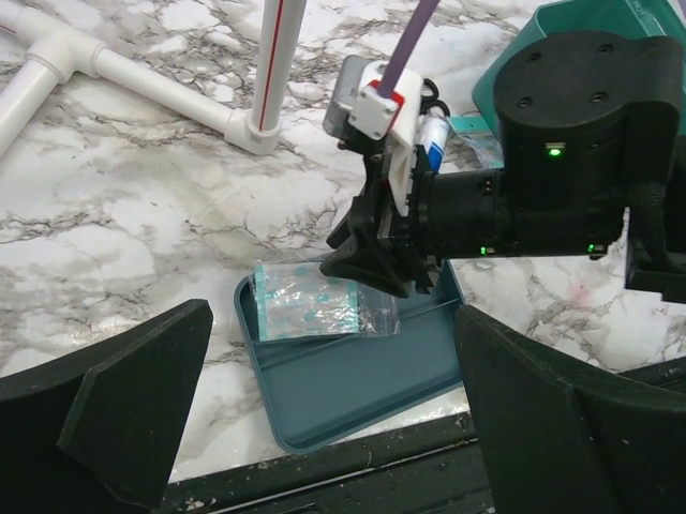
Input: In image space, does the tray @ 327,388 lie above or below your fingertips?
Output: Below
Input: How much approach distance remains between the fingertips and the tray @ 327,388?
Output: 7.7 cm
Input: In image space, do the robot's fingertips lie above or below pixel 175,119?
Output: Below
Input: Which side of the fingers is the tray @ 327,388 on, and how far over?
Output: Left 1.1 cm
